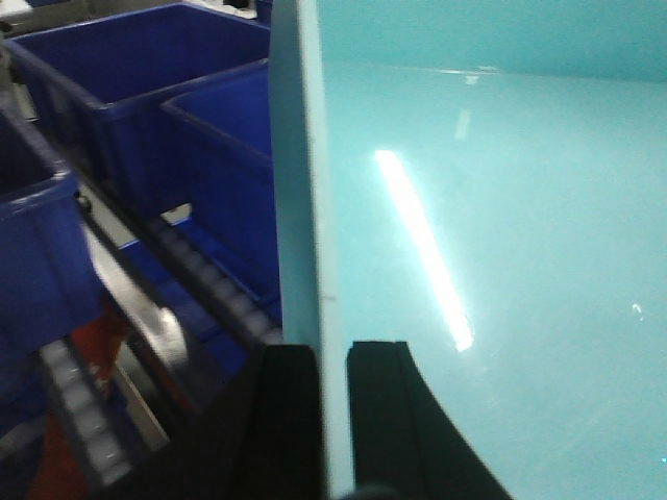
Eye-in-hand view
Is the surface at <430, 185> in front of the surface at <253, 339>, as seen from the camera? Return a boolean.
true
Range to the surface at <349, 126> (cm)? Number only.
24.2
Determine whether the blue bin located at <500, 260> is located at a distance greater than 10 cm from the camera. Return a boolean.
true
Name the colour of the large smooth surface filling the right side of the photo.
It is a pale turquoise.
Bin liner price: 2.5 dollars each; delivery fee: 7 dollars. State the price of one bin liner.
2.5 dollars
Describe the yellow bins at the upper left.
The bins at the upper left are blue, not yellow, and have open tops.
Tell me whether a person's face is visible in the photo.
No, there is no face visible in the photo.
